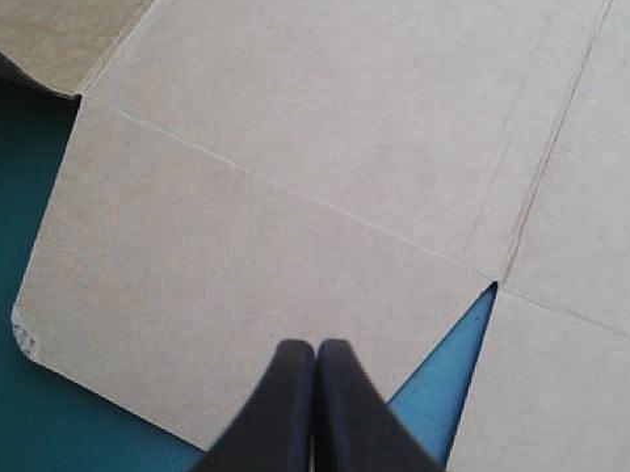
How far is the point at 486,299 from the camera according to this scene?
241 millimetres

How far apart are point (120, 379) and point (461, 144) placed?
161mm

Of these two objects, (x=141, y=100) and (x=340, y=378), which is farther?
(x=141, y=100)

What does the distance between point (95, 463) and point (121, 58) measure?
171 mm

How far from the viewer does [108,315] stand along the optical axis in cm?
24.1

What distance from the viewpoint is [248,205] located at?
258mm

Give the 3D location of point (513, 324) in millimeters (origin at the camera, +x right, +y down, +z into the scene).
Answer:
(71, 32, 236)

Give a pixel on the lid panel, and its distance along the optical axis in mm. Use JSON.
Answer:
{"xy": [281, 235], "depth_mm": 253}

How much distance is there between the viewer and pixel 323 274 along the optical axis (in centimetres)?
24.5

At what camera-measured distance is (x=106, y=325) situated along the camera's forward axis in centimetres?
24.0

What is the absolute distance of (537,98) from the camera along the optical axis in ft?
0.904

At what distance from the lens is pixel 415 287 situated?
0.796 feet

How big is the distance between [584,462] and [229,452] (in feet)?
0.572

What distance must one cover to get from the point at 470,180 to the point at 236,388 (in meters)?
0.122

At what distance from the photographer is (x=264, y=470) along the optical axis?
0.254ft

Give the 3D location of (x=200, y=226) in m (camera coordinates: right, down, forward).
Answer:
(-0.045, -0.004, 0.255)

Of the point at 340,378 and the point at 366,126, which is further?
the point at 366,126

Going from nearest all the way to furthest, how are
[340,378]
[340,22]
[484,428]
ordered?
[340,378] < [484,428] < [340,22]
